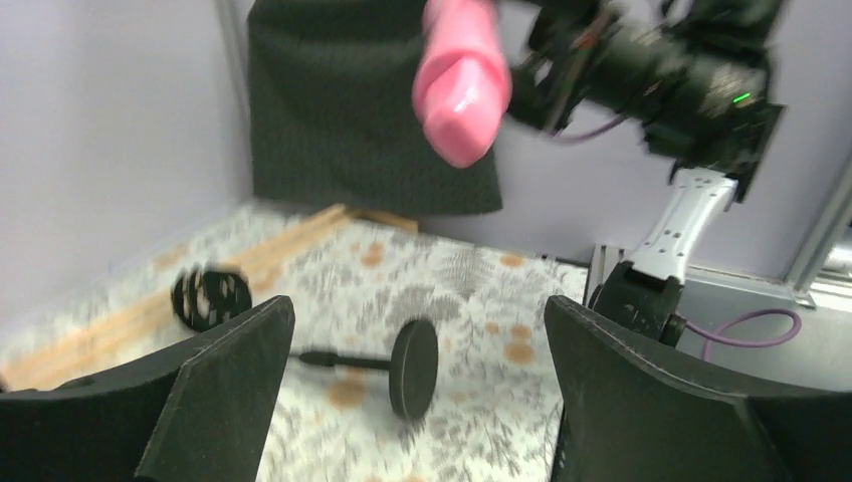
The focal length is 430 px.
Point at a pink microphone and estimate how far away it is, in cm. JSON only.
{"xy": [462, 80], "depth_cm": 13.2}
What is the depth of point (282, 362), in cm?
13.6
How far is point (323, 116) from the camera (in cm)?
78.3
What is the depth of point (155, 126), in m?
0.73
